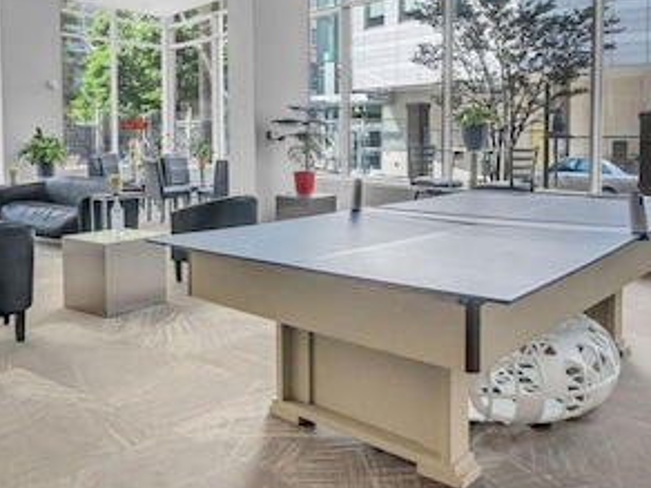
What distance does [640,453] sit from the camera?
102 inches

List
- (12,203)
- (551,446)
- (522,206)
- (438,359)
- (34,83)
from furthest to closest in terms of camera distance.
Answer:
(34,83) → (12,203) → (522,206) → (551,446) → (438,359)

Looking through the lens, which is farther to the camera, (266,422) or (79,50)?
(79,50)

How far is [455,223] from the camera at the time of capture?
9.75 ft

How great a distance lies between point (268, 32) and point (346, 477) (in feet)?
17.7

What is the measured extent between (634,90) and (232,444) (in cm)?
492

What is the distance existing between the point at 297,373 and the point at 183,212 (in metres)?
2.11

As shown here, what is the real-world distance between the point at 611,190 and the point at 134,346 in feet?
14.6

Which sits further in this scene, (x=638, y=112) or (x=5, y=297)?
(x=638, y=112)

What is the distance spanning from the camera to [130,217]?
22.7ft

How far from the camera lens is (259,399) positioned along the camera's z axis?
3148mm

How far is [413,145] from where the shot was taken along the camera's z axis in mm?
7654

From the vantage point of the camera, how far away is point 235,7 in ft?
22.6

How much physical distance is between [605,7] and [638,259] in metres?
3.92

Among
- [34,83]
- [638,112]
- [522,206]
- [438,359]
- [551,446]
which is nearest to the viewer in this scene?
[438,359]

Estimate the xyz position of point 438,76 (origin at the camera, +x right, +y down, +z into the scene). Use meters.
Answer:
(1.30, -1.94, 7.18)

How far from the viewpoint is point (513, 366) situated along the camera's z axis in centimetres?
273

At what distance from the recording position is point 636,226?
261 centimetres

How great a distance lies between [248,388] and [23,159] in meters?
7.84

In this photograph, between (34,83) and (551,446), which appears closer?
(551,446)

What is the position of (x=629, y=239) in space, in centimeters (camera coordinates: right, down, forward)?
(118, -3, 245)

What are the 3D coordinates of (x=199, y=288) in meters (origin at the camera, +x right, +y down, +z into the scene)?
(-0.48, 0.16, 2.53)

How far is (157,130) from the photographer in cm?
1239
